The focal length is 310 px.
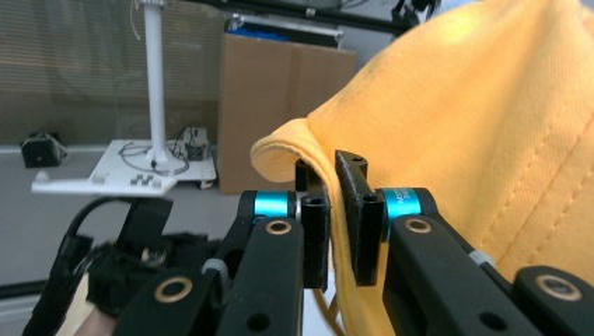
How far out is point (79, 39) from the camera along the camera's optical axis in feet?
6.17

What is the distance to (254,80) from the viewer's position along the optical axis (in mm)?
1591

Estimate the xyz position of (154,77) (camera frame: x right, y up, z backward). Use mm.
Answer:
(-783, 495, -1670)

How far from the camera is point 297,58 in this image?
161.8 cm

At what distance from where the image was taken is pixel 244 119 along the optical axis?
5.418 ft

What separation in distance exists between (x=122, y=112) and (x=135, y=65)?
34.3cm

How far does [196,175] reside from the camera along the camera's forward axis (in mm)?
1788

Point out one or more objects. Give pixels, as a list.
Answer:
- cap [491,140]

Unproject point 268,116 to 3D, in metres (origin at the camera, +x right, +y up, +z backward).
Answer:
(-0.158, 0.280, -1.688)

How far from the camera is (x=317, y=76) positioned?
1690 mm

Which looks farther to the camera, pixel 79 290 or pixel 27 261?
pixel 27 261

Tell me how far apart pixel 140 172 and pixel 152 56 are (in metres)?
0.67

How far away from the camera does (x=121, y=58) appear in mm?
1986

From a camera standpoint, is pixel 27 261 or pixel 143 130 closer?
pixel 27 261

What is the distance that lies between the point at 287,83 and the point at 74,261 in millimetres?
1522

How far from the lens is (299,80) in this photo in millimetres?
1667

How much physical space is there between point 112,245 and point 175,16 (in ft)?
6.96

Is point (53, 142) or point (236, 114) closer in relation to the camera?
point (236, 114)
